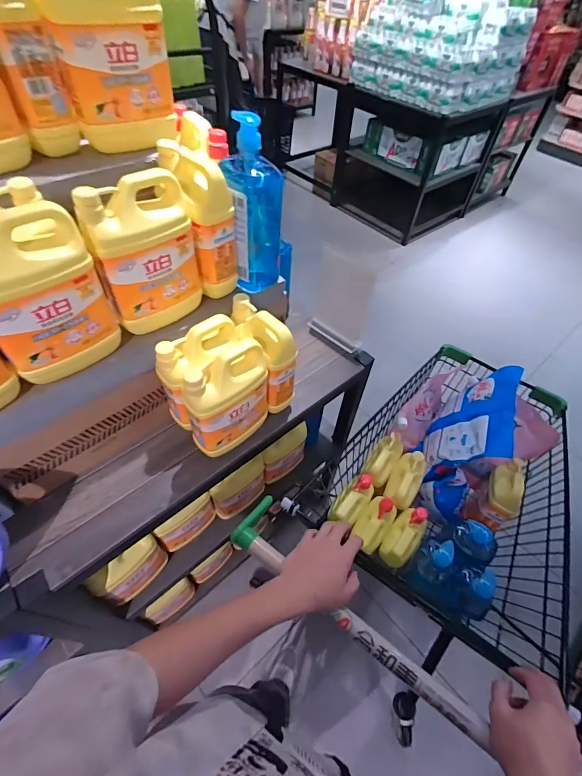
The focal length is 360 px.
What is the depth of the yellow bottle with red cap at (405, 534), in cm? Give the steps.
Edges: (423, 508), (386, 564)
Actual span ≈ 16.4 cm
Span in the image = √((423 - 386)² + (564 - 508)²) = 67 px
Depth = focal length × actual span / span in the image = 360 × 16.4 / 67 = 88.1 cm
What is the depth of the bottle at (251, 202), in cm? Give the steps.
Edges: (242, 110), (268, 287)
Actual span ≈ 30.6 cm
Span in the image = √((268 - 242)² + (287 - 110)²) = 179 px
Depth = focal length × actual span / span in the image = 360 × 30.6 / 179 = 61.5 cm
